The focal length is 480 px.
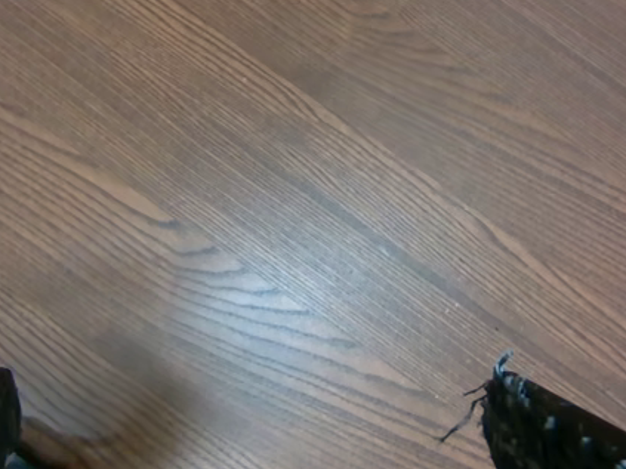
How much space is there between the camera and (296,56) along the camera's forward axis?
43.8 centimetres

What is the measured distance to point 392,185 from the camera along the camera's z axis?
0.44m

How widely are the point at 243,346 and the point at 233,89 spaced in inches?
8.71

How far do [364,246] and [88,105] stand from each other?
264 millimetres

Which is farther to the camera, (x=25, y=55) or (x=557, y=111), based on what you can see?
(x=557, y=111)

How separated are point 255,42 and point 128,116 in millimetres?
134

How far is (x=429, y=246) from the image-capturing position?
44.3cm

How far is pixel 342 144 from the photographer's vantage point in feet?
1.43

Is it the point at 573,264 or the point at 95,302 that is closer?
the point at 95,302

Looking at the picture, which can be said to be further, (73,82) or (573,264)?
(573,264)

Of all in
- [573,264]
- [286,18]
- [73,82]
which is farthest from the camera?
[573,264]

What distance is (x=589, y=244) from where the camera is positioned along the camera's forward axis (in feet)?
1.60

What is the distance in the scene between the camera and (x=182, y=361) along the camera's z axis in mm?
372

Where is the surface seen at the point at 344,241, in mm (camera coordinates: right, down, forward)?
(26, 6, 422)

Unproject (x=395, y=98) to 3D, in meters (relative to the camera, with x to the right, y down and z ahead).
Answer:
(0.076, -0.127, 0.458)

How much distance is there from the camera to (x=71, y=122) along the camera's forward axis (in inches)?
14.74

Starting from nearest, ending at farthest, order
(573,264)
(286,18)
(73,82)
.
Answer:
(73,82), (286,18), (573,264)

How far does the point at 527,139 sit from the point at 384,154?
15.0cm

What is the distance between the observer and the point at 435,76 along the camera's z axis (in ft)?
1.55

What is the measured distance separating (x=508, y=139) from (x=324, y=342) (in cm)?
26.4

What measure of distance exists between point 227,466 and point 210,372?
73 mm

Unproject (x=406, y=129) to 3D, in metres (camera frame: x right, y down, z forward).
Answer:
(0.085, -0.097, 0.456)

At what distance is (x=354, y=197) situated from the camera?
0.43 meters
